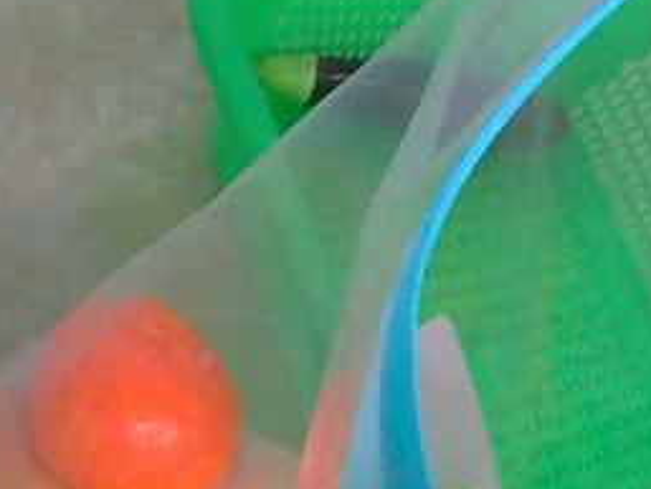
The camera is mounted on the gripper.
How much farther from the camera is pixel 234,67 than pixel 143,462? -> 76 mm
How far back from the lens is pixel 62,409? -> 277 mm
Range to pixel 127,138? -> 429 mm
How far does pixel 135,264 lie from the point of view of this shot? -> 395 mm
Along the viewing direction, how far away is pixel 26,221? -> 394 mm
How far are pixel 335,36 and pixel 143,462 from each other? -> 240 mm
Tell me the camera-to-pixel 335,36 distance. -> 450 mm
